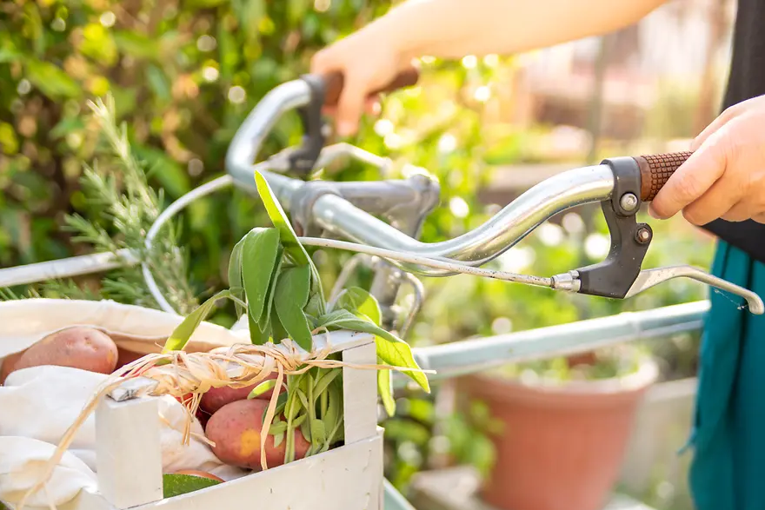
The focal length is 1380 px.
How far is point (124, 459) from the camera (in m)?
0.98
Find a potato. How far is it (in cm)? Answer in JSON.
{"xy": [67, 352], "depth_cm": 111.9}
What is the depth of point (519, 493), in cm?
238.4
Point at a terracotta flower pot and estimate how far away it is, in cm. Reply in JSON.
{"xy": [558, 440], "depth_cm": 231.4}
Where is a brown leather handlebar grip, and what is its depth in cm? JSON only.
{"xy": [338, 81], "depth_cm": 145.0}
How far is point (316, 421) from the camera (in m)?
1.07
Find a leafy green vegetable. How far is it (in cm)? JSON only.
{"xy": [294, 319], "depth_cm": 103.7}
